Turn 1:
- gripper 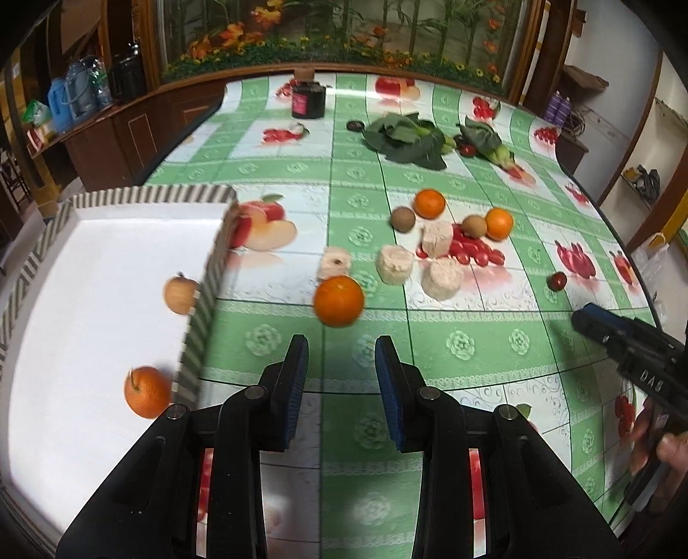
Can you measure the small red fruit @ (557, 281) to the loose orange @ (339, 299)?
22.0 cm.
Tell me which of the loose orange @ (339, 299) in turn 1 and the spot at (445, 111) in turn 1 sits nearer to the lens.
The loose orange @ (339, 299) in turn 1.
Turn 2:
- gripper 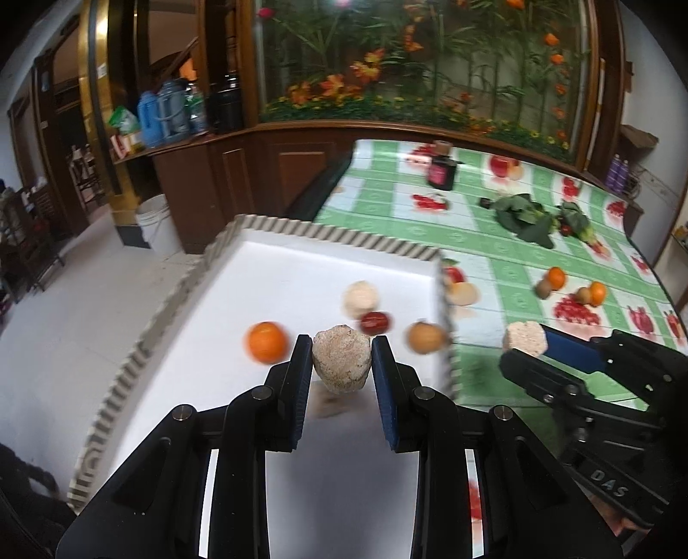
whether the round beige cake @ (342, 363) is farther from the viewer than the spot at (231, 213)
No.
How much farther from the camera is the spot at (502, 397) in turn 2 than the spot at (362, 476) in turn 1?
5.7 cm.
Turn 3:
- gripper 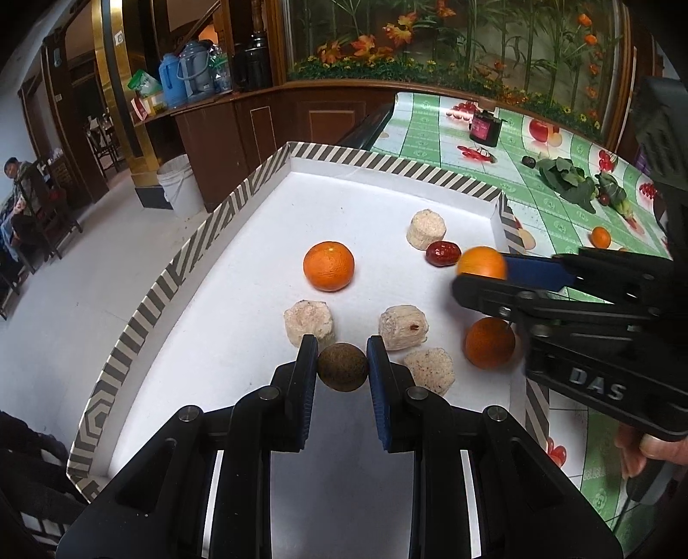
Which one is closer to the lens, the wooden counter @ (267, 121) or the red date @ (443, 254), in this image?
The red date.
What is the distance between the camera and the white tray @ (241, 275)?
17.6 cm.
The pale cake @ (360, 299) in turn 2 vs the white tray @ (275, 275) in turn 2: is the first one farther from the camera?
No.
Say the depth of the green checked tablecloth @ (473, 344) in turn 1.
17.1 cm.
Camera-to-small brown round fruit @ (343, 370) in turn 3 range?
10.7 cm.
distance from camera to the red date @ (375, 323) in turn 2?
21.0 cm.
